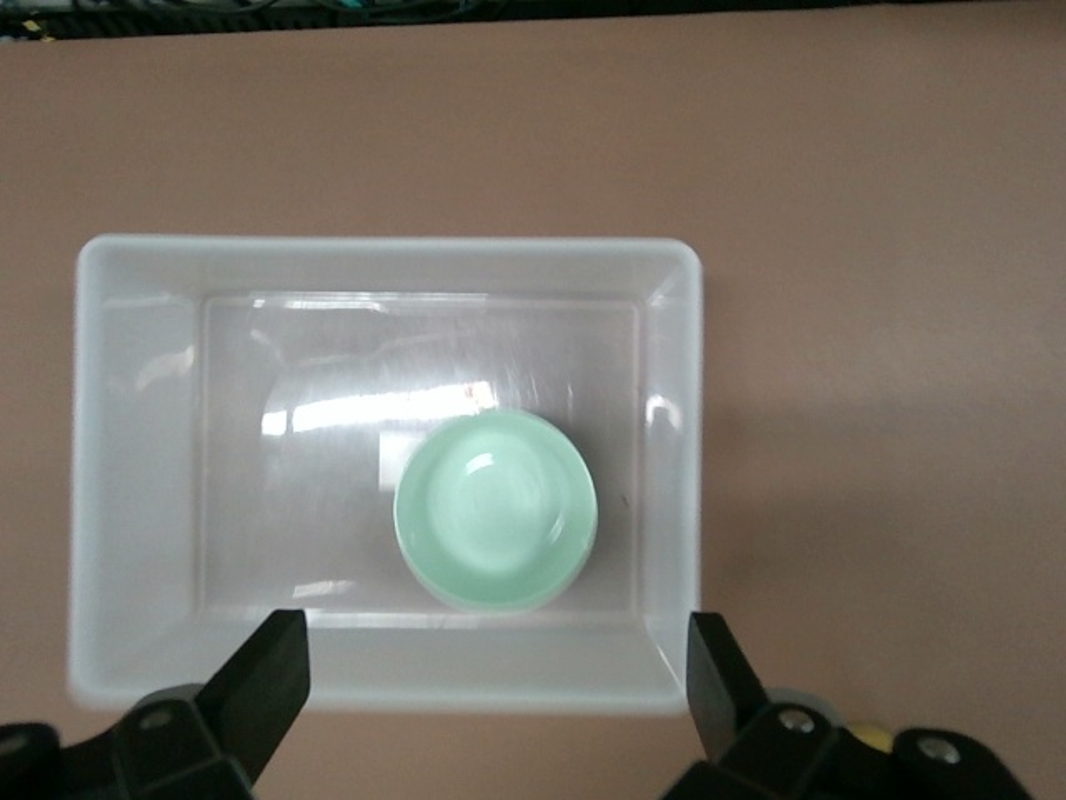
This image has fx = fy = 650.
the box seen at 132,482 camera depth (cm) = 37
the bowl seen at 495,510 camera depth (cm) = 43
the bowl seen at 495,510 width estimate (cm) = 13
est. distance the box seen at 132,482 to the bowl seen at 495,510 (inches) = 8
